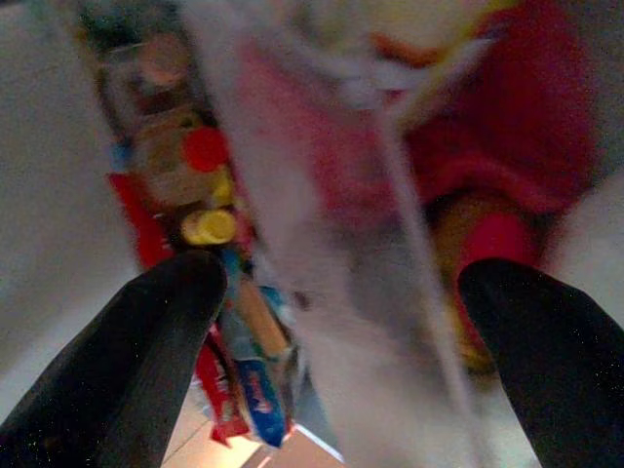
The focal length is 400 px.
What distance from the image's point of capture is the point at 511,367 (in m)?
0.081

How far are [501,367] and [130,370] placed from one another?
0.074 metres

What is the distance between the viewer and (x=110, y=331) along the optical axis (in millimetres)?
64

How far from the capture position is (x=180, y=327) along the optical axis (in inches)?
2.97

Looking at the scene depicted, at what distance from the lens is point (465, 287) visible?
0.100m

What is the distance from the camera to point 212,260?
9.4 cm

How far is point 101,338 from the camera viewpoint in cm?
6.3

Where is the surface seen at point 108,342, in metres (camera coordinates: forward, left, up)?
(0.063, 0.032, -0.018)

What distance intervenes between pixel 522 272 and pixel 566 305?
15 millimetres

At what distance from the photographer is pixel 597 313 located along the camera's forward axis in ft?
0.231

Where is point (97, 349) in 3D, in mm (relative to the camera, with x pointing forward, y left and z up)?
(62, 34, -19)

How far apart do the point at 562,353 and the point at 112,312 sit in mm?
77

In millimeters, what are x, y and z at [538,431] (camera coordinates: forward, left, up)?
(73, -42, -38)

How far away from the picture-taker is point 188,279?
0.271 ft

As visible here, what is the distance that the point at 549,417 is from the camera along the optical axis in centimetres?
7.0

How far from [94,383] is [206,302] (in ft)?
0.104

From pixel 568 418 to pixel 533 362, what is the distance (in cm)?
1.1
